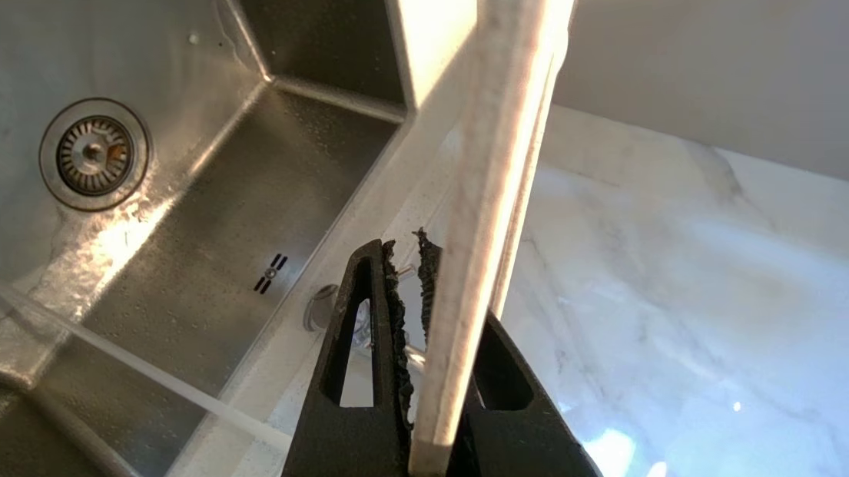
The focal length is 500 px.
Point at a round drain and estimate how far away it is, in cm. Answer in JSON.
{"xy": [96, 143], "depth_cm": 49.6}
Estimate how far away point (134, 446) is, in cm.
48.2
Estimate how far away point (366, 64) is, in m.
0.55
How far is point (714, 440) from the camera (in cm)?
46.7
